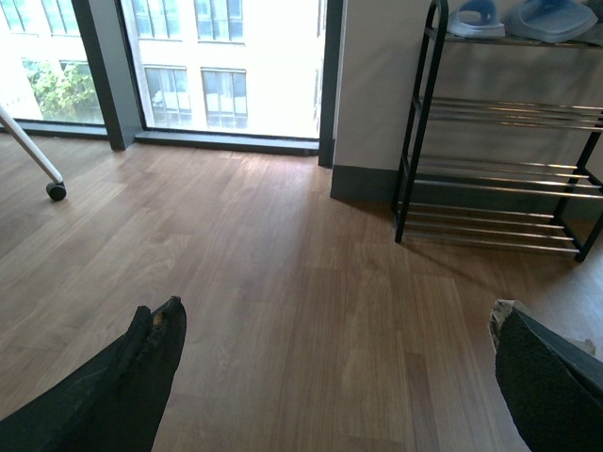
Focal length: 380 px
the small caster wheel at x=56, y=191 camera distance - 1.12 m.
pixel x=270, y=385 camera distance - 0.63 m.
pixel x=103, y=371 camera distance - 0.07 m.
